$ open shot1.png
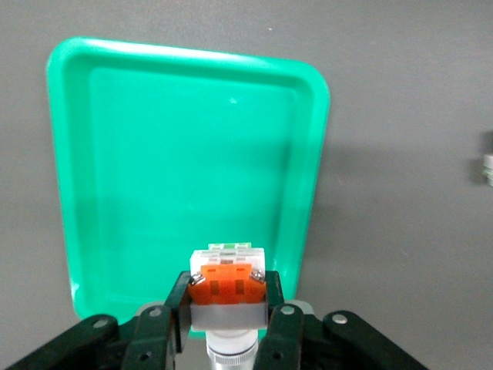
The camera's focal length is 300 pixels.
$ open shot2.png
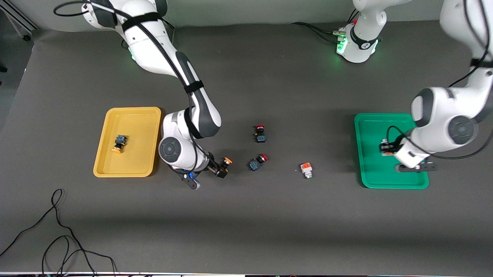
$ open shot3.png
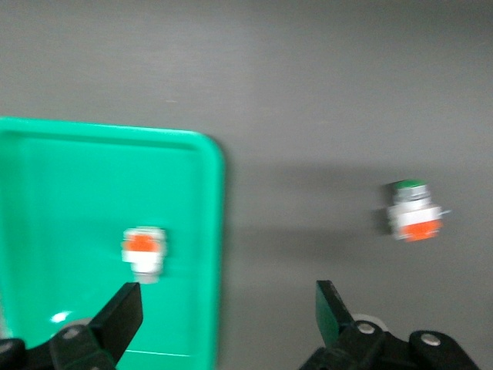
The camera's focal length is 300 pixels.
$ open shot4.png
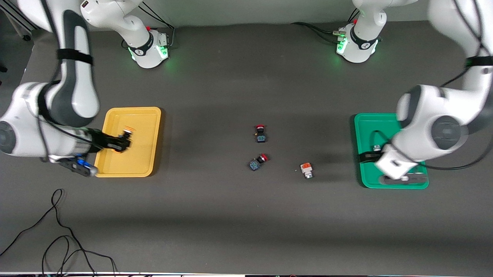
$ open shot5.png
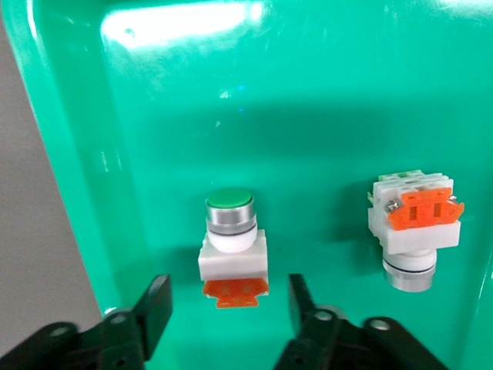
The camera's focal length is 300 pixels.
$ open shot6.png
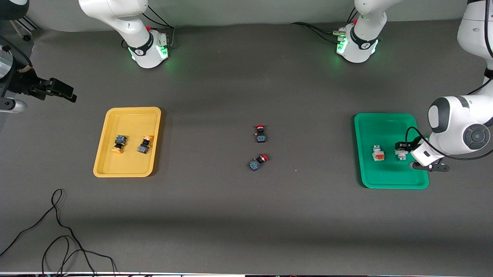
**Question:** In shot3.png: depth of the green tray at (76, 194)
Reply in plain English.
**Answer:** From the lens, the green tray at (76, 194) is about 35.6 cm away.

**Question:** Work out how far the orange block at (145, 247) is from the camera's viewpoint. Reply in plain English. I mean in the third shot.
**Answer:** From the lens, the orange block at (145, 247) is about 33.7 cm away.

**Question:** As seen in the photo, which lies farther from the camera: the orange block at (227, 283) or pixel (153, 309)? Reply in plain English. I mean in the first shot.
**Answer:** Between the orange block at (227, 283) and pixel (153, 309), the object deeper in the scene is the orange block at (227, 283).

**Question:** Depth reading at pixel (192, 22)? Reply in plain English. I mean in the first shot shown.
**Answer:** Pixel (192, 22) sits 28.5 cm from the camera.

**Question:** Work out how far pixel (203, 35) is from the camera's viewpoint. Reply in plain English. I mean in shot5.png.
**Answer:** The estimated depth of pixel (203, 35) from the camera is 14.5 cm.

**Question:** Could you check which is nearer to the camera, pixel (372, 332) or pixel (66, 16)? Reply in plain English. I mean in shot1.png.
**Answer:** Comparing how far pixel (372, 332) and pixel (66, 16) are from the camera, the nearer is pixel (372, 332).

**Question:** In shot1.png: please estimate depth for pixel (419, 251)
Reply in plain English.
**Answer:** Seen from the camera, pixel (419, 251) lies at a depth of 37.3 cm.

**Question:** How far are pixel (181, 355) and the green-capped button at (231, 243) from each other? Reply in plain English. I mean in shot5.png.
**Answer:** The distance of pixel (181, 355) from the green-capped button at (231, 243) is about 11.9 cm.

